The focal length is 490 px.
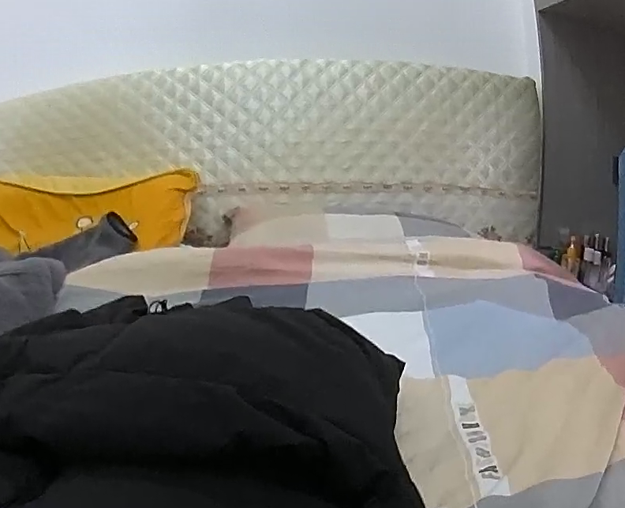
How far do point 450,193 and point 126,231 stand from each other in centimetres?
85.8

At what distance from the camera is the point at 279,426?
11.50 inches

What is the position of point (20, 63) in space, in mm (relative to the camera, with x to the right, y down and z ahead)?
(-877, -679, 1291)

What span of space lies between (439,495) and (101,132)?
4.147ft

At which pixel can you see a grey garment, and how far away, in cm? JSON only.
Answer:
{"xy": [6, 280], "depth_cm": 68.6}

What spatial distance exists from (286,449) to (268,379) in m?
0.051

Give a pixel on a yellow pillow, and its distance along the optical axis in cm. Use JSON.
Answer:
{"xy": [85, 216], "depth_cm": 115.3}

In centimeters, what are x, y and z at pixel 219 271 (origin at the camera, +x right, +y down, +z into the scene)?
(-16.8, 3.1, 87.2)

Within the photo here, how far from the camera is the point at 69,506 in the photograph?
24.4cm

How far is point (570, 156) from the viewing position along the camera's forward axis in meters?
1.330

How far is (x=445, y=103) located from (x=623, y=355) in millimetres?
875

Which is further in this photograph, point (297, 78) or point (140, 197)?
point (297, 78)

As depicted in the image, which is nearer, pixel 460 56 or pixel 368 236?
pixel 368 236

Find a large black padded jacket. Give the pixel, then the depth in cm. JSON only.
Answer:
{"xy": [180, 477], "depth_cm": 29.0}

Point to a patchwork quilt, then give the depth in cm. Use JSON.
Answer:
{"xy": [566, 414], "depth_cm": 47.5}

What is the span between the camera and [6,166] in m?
1.250

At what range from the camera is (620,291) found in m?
0.953

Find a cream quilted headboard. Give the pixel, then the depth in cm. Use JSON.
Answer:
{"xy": [251, 122], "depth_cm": 128.2}

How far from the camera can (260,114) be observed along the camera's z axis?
128.0 centimetres

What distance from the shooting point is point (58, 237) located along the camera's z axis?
114.0 cm

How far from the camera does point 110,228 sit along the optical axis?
102.8 cm

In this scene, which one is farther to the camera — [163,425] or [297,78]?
[297,78]
